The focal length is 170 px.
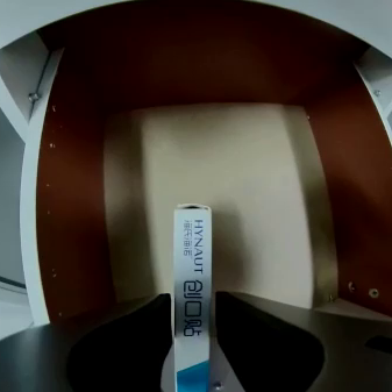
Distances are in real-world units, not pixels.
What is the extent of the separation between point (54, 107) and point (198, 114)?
0.157 meters

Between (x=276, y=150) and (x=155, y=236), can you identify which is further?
(x=276, y=150)

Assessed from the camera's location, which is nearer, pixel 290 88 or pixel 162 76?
pixel 162 76

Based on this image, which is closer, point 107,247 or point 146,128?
point 107,247

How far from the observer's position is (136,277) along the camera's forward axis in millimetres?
172

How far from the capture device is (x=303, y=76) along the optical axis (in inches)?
6.79

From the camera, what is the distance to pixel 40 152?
0.284 feet

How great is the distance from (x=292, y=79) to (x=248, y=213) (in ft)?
0.559

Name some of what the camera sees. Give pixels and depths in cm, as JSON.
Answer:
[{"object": "open drawer", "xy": [66, 207], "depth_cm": 11.3}]

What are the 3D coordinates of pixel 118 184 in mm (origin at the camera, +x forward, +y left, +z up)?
(191, 89, 14)

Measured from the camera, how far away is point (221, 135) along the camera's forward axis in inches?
8.13

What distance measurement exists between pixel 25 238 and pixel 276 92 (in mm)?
285

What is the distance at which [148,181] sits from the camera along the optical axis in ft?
0.632

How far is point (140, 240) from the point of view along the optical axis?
0.180 metres

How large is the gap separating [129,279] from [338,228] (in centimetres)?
25.7

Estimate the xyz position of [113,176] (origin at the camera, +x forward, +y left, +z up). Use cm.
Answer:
(19.3, 9.6, 2.4)

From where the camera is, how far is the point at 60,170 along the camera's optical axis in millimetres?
109

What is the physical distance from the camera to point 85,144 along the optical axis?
0.495 feet
